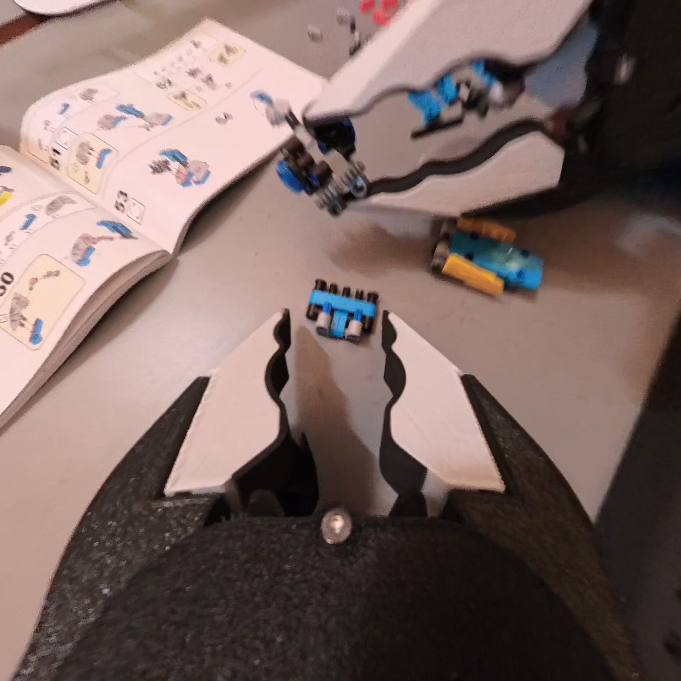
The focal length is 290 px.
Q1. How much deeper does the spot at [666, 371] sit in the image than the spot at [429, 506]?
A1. 10.6 cm

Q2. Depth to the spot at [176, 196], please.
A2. 17.0 cm

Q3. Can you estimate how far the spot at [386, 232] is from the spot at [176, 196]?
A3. 13.1 cm

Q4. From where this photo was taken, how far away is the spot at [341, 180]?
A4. 12.7 cm

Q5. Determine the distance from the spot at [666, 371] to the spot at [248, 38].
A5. 38.3 cm

